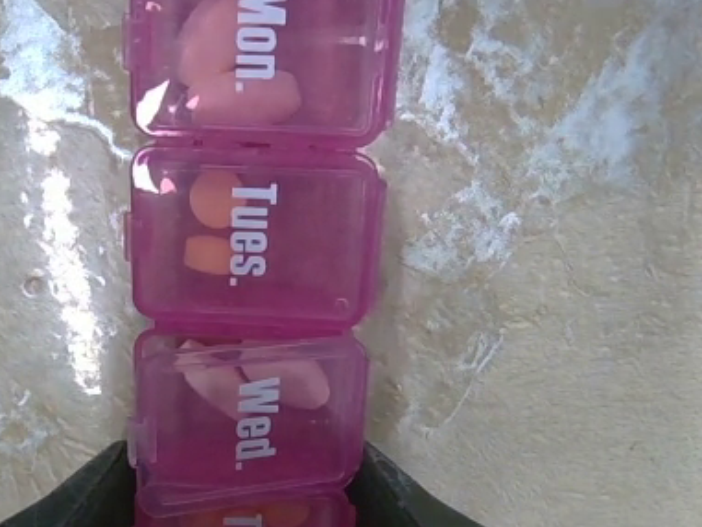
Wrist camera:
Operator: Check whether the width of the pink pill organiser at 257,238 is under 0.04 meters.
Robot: Yes
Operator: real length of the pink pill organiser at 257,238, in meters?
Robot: 0.040 meters
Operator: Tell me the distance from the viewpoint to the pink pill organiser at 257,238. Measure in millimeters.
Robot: 113 millimeters
